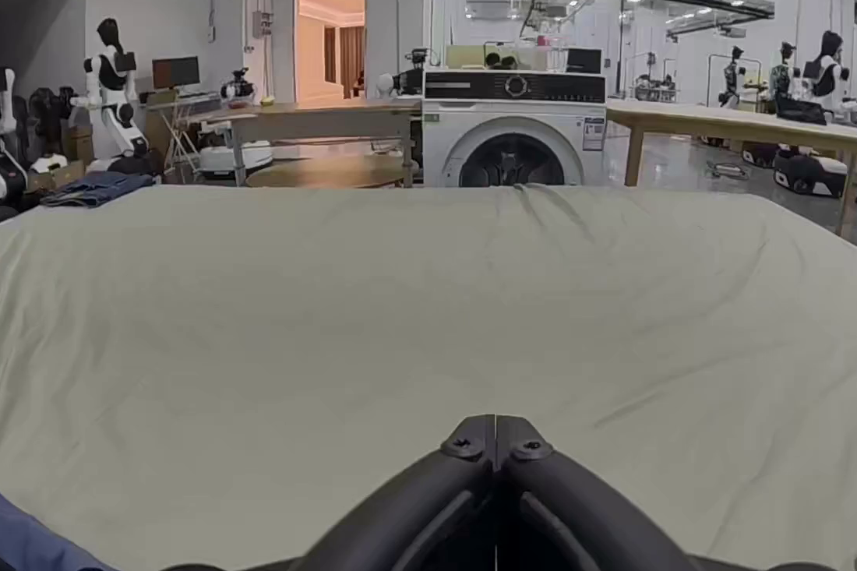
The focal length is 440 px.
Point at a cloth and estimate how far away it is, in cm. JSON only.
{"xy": [705, 348], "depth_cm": 39.8}
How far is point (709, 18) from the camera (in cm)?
708.0
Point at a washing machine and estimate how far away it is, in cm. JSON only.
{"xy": [491, 124], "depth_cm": 135.3}
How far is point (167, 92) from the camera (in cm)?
407.5
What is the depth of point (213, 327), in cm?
40.9
